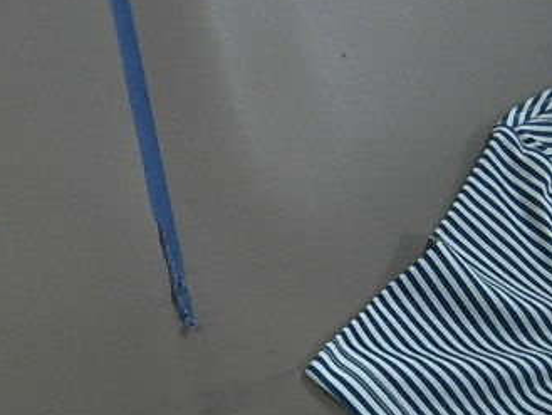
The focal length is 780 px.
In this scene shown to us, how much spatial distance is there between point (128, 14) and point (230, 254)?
0.138m

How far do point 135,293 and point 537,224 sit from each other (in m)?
0.225

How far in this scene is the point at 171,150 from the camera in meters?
0.390

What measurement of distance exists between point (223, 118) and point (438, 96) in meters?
0.131

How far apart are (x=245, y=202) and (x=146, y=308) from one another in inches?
2.99

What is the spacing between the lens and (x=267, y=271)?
1.262ft

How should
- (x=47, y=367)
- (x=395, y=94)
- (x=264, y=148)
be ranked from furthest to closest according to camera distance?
(x=395, y=94), (x=264, y=148), (x=47, y=367)

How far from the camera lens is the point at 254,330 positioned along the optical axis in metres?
0.372

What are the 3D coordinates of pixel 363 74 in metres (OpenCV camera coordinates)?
(0.048, -0.073, 0.446)

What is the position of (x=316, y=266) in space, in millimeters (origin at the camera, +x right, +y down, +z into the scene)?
(20, 30, 395)

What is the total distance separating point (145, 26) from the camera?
16.12 inches

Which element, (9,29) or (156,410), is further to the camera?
(9,29)

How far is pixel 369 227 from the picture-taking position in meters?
0.414

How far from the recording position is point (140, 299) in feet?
1.172

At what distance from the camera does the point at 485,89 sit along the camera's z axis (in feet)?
1.553

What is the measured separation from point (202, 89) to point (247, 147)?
0.038 meters

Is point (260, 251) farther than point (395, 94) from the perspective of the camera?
No

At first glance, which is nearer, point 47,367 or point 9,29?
point 47,367

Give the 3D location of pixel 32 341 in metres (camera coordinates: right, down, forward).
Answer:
(-0.107, 0.059, 0.334)

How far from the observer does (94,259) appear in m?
0.356

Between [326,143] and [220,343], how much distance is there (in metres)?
0.125

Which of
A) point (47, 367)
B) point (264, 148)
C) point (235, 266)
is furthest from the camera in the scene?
point (264, 148)

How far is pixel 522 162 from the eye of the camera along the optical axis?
0.448 m
